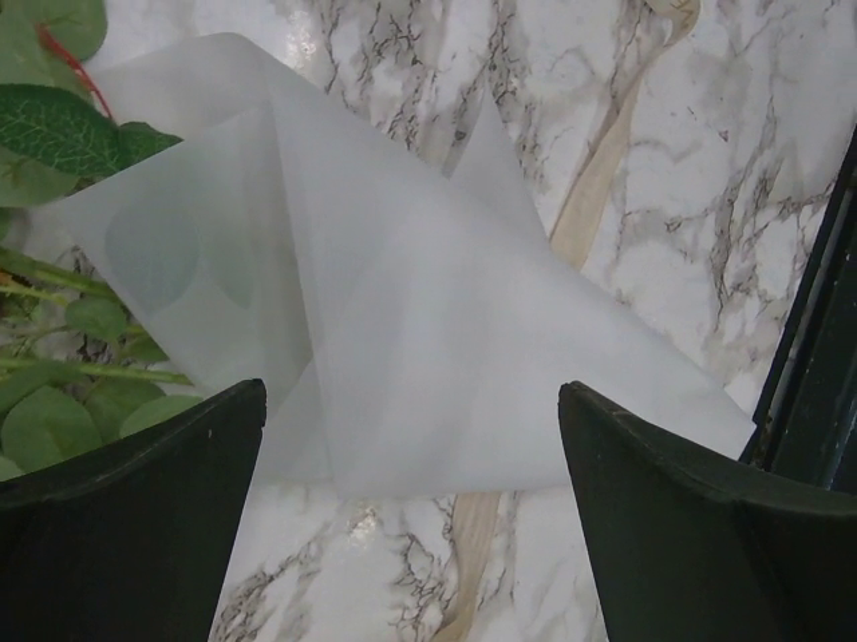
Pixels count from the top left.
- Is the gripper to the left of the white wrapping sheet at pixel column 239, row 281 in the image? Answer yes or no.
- No
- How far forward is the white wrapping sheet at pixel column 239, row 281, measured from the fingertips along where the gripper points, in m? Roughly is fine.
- Roughly 0.07 metres
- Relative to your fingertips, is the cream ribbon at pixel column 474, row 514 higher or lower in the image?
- Lower
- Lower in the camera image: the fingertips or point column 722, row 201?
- The fingertips
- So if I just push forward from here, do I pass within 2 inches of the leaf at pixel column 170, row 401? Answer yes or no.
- No
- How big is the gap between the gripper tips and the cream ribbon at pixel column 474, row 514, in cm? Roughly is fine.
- Roughly 18 centimetres
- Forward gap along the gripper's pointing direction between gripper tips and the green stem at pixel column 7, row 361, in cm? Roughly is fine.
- Roughly 4 centimetres
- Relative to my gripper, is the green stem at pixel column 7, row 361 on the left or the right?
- Left
